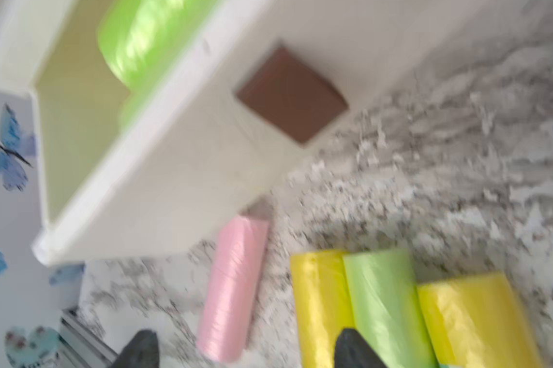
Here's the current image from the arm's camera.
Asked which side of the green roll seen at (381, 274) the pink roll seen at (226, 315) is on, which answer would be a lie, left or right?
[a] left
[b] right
[b] right
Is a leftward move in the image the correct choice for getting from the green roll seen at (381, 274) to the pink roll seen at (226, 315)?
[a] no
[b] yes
[b] yes
